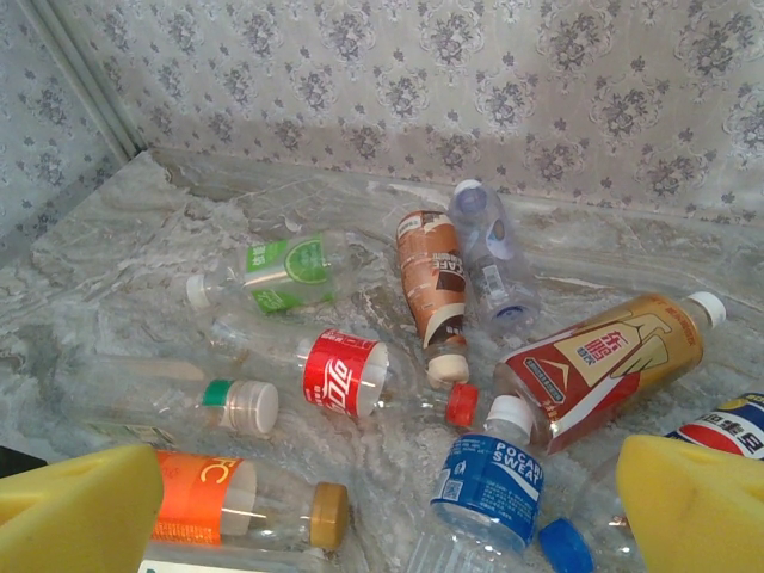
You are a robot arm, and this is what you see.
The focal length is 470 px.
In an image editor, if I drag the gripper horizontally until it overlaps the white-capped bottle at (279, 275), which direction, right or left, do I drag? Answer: left
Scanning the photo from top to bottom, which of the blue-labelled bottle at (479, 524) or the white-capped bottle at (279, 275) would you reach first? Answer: the white-capped bottle
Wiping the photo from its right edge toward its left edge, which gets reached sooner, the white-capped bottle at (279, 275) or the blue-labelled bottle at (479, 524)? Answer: the blue-labelled bottle
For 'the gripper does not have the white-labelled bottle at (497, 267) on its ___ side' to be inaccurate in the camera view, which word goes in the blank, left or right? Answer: right
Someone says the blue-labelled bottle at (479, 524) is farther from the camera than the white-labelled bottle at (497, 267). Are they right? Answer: no
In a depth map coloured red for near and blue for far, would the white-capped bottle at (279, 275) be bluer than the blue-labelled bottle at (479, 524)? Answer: yes
